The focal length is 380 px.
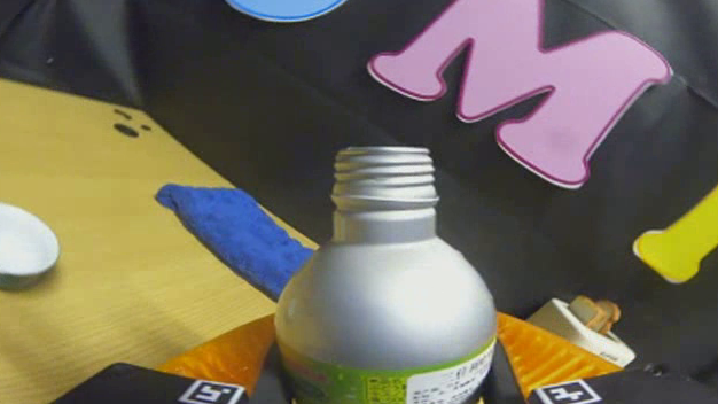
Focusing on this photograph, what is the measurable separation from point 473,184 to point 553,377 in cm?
45.8

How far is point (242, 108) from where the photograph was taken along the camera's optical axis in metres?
0.59

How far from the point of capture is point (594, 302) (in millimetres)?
493

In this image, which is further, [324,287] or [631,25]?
[631,25]

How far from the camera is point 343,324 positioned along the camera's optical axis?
8.3cm

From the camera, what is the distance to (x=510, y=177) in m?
0.50

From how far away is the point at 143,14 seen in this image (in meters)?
0.47

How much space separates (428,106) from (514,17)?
0.20m

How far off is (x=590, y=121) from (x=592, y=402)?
0.50 m

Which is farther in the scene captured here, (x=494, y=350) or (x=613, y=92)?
(x=613, y=92)

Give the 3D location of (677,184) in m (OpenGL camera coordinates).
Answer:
(0.487, 0.021, -0.408)

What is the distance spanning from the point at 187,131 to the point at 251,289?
40.3 centimetres

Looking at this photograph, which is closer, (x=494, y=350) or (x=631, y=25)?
(x=494, y=350)

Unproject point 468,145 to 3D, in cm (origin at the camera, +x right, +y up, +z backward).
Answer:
(15.7, 9.2, -50.3)

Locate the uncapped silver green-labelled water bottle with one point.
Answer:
[385, 329]

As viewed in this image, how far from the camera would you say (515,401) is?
7.7 cm

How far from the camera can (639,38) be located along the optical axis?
1.261 feet

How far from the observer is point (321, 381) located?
0.282ft
